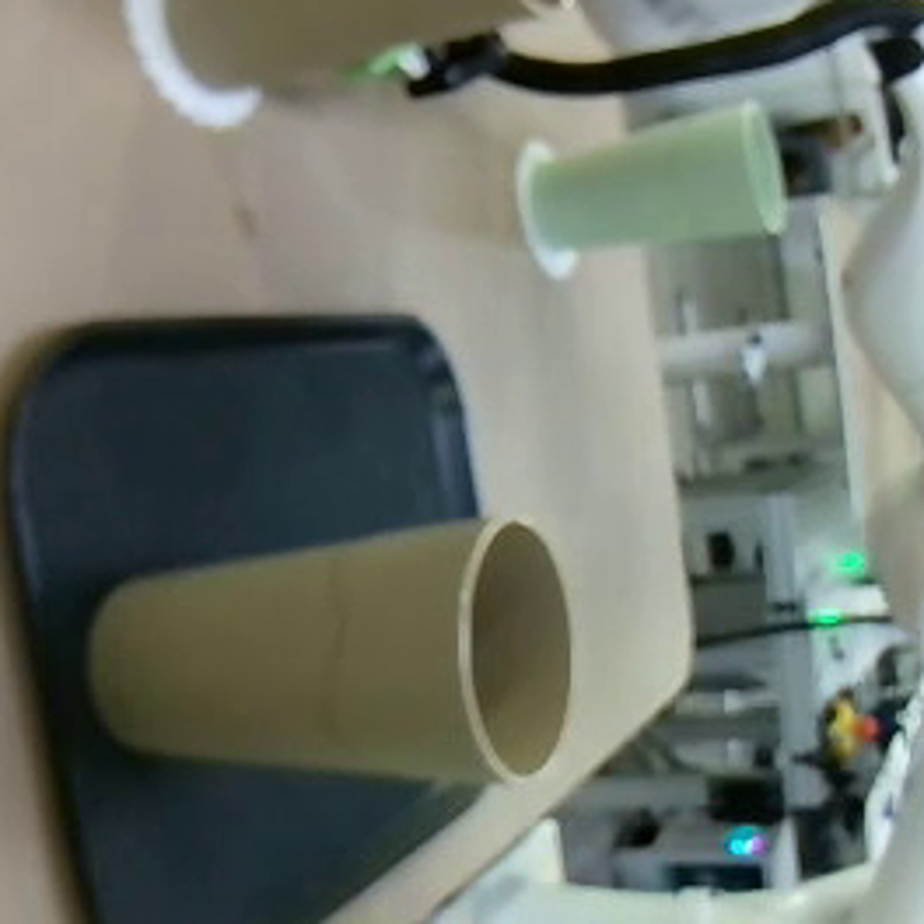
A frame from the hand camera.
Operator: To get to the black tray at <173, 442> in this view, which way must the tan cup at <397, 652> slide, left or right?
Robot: left
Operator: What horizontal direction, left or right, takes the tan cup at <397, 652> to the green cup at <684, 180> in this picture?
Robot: right
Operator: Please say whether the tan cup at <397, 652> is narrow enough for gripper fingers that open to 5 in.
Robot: yes
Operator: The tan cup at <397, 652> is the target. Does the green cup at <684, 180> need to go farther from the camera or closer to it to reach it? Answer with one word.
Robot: closer
